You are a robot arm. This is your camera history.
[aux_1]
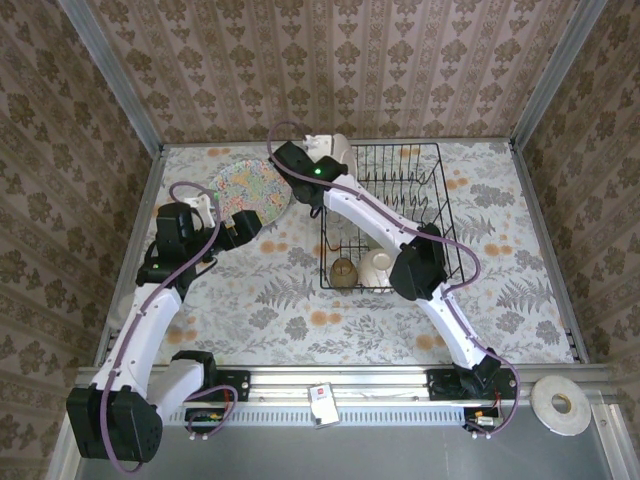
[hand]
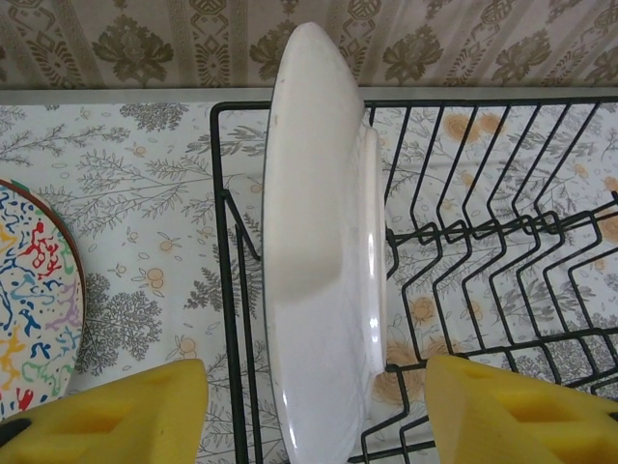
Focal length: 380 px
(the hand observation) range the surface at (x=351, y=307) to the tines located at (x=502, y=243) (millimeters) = 264
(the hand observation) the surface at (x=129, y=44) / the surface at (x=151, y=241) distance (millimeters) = 189
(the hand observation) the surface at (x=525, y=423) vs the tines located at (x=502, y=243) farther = tines located at (x=502, y=243)
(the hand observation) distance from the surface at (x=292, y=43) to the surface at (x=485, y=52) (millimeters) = 394
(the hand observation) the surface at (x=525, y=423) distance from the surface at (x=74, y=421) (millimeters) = 77
